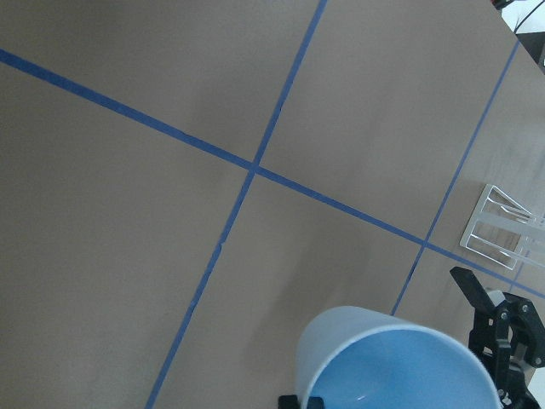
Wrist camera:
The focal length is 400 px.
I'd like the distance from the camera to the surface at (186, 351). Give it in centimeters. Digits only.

50.5

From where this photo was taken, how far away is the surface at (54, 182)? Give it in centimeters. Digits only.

37.6

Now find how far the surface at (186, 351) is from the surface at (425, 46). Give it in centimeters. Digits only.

54.4

